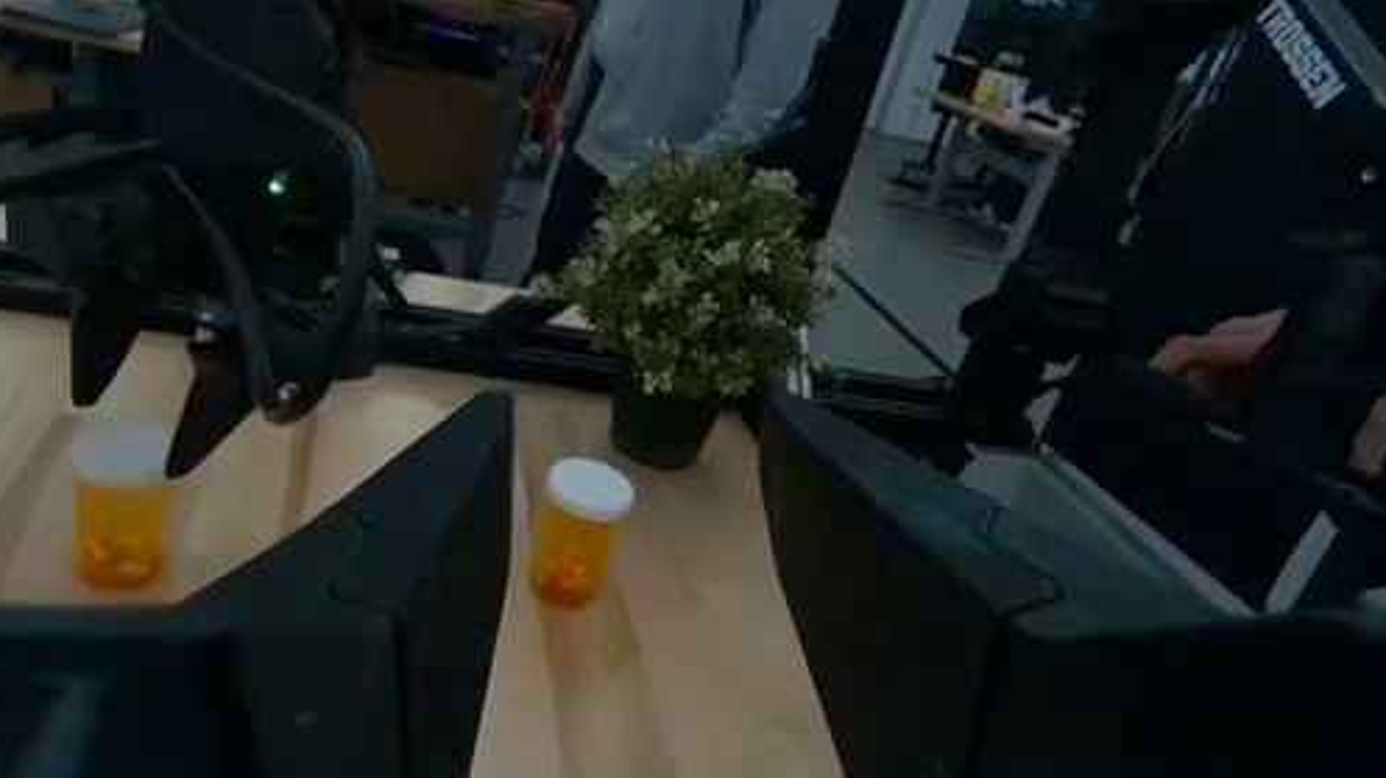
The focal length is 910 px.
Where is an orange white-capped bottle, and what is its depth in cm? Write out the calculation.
Pixel: (592, 494)
Endpoints: (552, 603), (599, 462)
Size in pixels = sqrt((599 - 552)**2 + (603 - 462)**2) = 149 px
True size ~ 7.7 cm
Depth = focal length * true size / size in pixels = 910 * 7.7 / 149 = 47.0 cm
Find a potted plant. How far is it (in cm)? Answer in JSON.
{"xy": [695, 277], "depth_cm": 52.5}
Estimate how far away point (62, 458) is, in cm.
49.0
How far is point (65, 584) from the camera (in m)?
0.410
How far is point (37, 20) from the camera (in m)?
1.876
